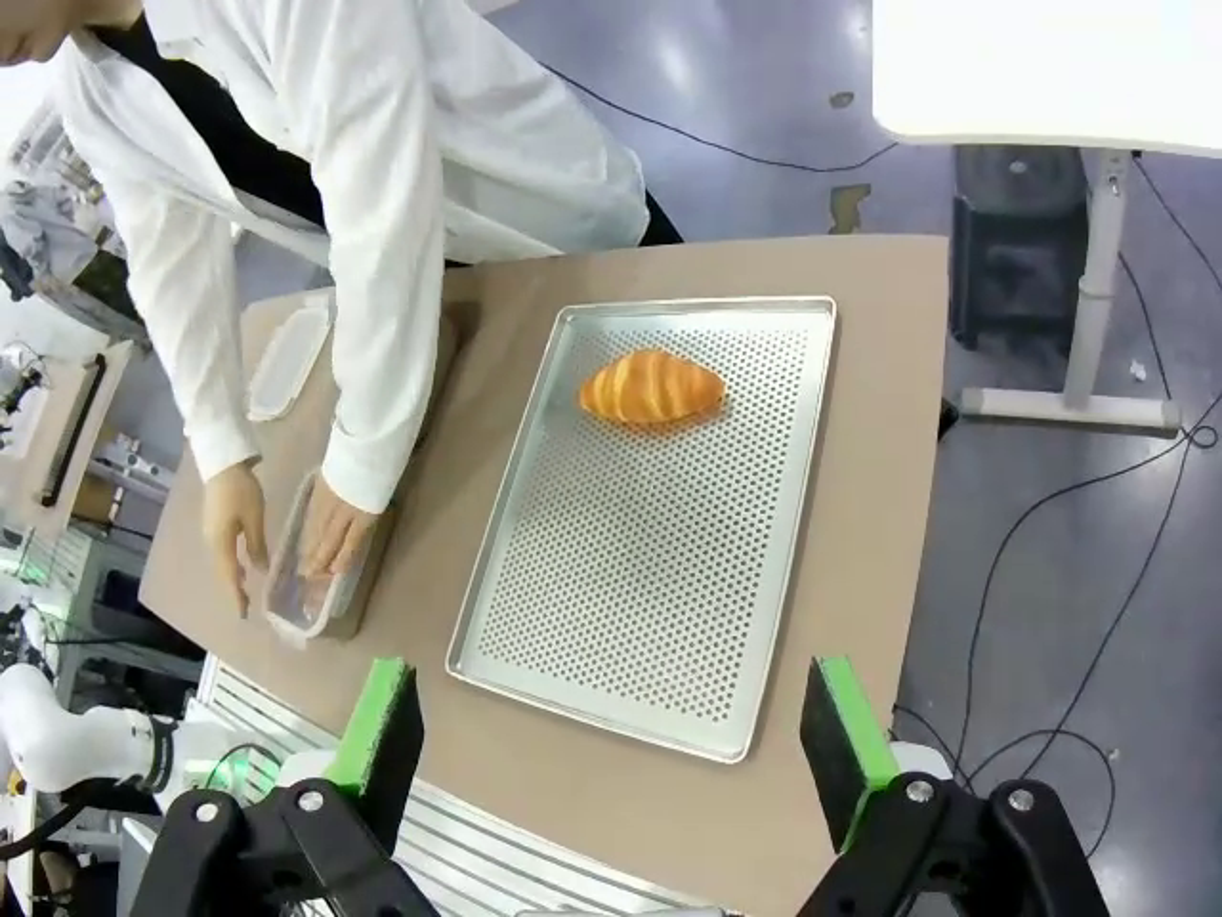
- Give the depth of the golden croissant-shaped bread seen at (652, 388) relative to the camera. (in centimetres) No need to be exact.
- 61 cm.
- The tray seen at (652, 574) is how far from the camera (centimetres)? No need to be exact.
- 59 cm.
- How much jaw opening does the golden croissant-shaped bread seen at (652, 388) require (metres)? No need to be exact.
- 0.07 m.
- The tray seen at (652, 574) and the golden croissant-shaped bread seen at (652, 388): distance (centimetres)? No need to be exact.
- 16 cm.
